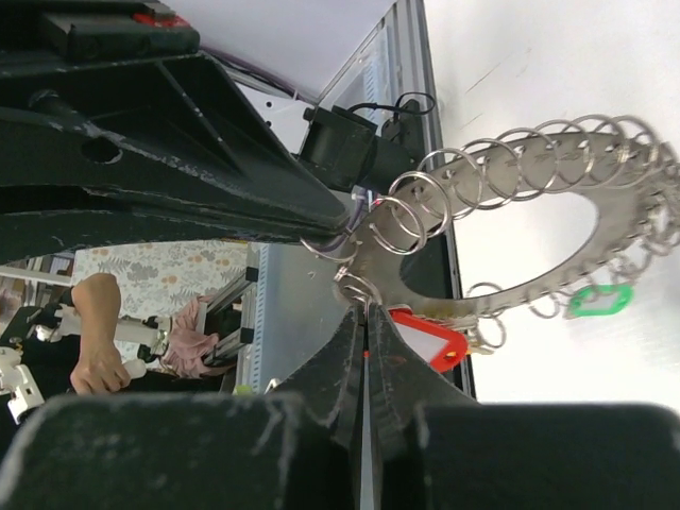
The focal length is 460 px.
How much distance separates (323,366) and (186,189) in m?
0.076

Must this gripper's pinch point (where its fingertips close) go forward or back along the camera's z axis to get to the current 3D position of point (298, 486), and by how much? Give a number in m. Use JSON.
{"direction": "back", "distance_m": 0.112}

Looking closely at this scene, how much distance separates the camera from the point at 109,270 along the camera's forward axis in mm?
2422

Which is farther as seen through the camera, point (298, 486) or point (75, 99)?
point (75, 99)

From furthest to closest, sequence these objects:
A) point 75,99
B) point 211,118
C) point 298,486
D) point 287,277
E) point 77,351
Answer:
point 77,351 → point 287,277 → point 211,118 → point 75,99 → point 298,486

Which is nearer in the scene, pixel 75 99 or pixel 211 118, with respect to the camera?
pixel 75 99

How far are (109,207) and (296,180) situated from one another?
6.2 cm

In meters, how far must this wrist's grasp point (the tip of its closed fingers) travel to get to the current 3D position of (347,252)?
0.025

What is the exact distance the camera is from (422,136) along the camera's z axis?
1.776ft

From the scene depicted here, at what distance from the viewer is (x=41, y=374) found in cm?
95.3

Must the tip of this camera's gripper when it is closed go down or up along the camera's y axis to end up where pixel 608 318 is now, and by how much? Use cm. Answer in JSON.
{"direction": "down", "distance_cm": 2.5}

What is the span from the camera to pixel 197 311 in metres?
1.088

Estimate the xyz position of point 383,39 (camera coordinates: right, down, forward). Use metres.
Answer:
(0.066, -0.327, 0.695)

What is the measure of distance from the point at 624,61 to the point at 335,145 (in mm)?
267

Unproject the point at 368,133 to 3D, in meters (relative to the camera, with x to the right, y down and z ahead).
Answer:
(0.030, -0.127, 0.480)

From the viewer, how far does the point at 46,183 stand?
4.69 inches

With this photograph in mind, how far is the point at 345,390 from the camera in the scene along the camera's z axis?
0.263 ft

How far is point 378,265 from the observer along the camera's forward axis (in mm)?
163

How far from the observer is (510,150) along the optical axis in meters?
0.139

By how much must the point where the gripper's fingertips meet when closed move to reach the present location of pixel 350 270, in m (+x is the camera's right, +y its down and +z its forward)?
(-0.005, -0.014, 0.016)

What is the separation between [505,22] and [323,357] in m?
0.487

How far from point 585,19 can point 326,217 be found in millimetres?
358

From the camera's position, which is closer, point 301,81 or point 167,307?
point 301,81

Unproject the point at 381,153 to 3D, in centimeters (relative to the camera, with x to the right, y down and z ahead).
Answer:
(4.8, -11.4, 51.3)

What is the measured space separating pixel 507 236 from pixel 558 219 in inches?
2.02

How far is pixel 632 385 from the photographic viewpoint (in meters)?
0.281

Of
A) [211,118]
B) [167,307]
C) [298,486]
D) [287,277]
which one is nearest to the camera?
[298,486]
